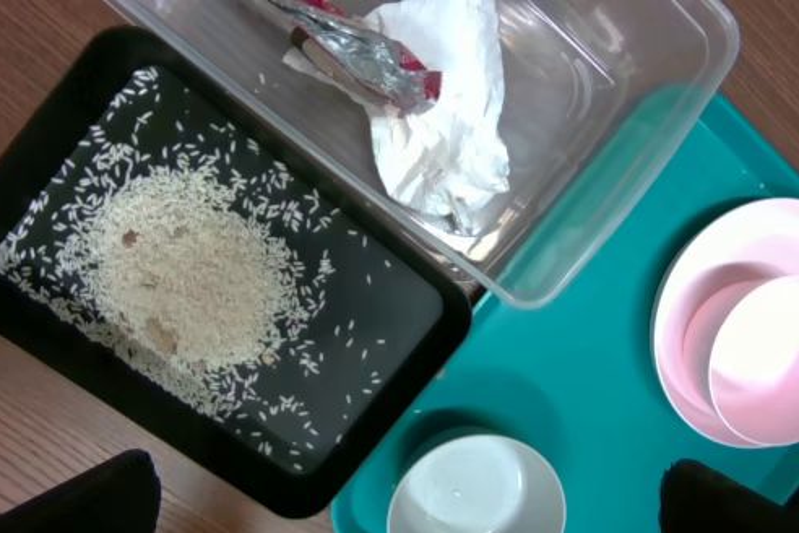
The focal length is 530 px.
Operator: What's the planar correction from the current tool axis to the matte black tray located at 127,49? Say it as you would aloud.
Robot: one hundred seventy-three millimetres left, then sixty-six millimetres up
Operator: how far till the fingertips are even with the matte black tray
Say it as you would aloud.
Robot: two hundred seventy-seven millimetres
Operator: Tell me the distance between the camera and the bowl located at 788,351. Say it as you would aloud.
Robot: four hundred six millimetres
